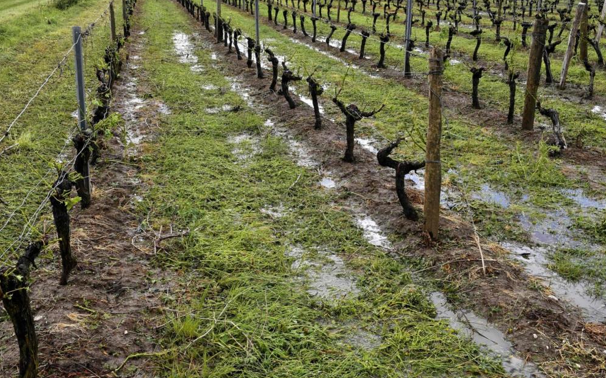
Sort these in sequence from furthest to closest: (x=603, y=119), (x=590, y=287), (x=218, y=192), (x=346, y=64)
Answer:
(x=346, y=64)
(x=603, y=119)
(x=218, y=192)
(x=590, y=287)

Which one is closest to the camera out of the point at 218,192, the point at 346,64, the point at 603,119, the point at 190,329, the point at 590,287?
the point at 190,329

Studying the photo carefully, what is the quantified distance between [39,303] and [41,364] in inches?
31.0

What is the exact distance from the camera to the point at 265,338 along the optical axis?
159 inches

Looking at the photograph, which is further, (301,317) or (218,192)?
(218,192)

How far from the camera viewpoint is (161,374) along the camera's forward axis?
370 centimetres

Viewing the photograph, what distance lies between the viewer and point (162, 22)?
935 inches

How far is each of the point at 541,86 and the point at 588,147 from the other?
4.08 meters

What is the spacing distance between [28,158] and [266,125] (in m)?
3.79

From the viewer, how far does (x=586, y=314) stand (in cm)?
441

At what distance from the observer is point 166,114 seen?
9.83m

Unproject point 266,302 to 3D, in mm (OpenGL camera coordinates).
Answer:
(-299, -938, -4479)

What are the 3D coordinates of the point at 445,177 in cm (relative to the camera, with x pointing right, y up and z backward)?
(186, 16, -706)

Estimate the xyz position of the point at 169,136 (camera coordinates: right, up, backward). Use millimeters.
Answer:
(-2115, 829, -8561)

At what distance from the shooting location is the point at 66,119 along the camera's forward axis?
9.06m

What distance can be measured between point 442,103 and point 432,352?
24.5 ft

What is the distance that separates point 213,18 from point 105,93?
15.9 m

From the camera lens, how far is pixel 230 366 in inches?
148

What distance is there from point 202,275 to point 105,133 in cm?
353

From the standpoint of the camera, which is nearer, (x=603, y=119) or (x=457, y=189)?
(x=457, y=189)

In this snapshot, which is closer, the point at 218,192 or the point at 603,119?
the point at 218,192

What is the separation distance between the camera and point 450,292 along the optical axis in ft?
15.4

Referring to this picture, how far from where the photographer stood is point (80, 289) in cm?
452
